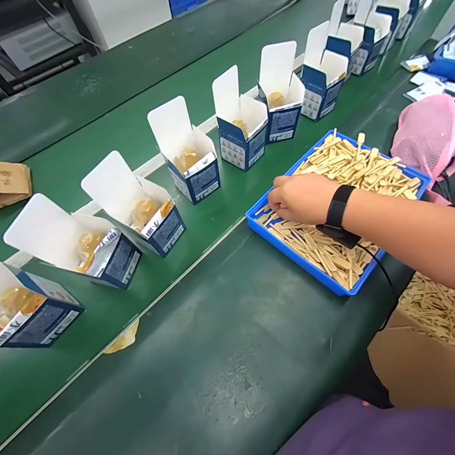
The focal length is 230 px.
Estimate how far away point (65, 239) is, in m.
0.335
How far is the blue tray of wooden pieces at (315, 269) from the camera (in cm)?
45.9
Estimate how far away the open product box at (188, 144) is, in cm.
47.5
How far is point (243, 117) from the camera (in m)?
0.468
